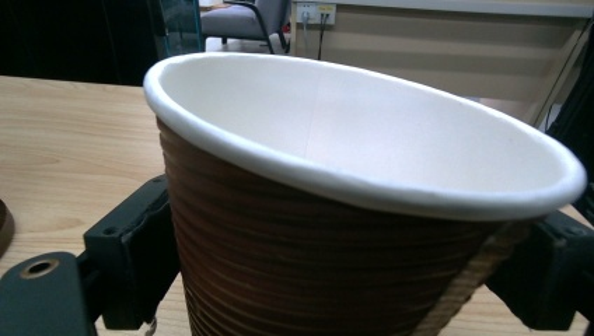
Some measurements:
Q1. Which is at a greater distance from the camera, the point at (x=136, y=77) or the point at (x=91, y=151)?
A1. When the point at (x=136, y=77) and the point at (x=91, y=151) are compared by camera distance, the farther is the point at (x=136, y=77).

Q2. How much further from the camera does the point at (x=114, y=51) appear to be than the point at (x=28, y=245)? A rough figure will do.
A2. Along the optical axis, the point at (x=114, y=51) lies beyond the point at (x=28, y=245) by 113 cm.

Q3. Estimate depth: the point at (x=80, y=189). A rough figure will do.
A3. The camera's distance to the point at (x=80, y=189) comes out to 22 cm.

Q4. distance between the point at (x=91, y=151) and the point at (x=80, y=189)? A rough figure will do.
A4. The point at (x=80, y=189) lies at a distance from the point at (x=91, y=151) of about 6 cm.

